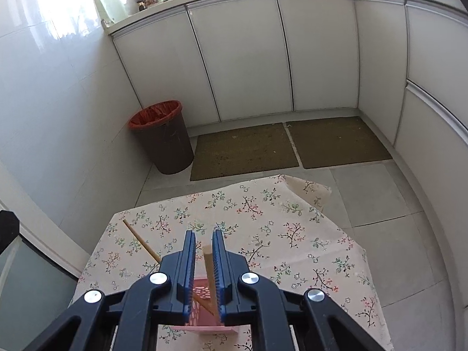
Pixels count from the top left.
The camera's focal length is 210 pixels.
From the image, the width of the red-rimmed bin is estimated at 21.9 cm.
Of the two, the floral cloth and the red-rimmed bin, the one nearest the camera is the floral cloth.
